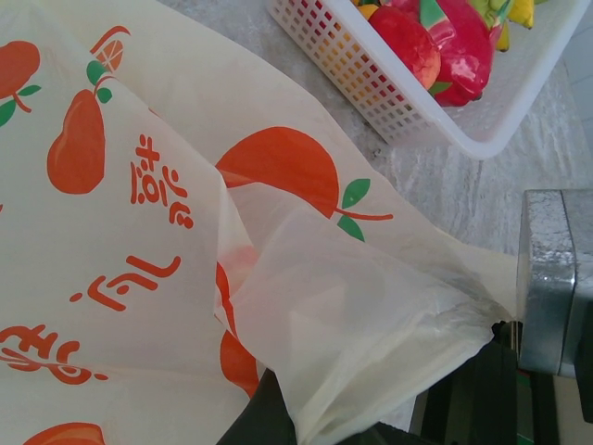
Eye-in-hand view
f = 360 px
Say which is more distant from the camera: point (433, 166) or point (230, 114).
point (433, 166)
What's the range from the camera to point (523, 65)? (in cm) Digits only.
35
From the camera, how far is point (422, 178)? (in cm) Digits only.
39
Estimate the real-world distance between point (433, 166) and point (523, 65). (in cm) Digits only.
12
More than 20 cm between the camera and point (509, 43)? (Y/N)
Y.
Is it more than 20 cm from the camera to point (344, 342)? (Y/N)
N.
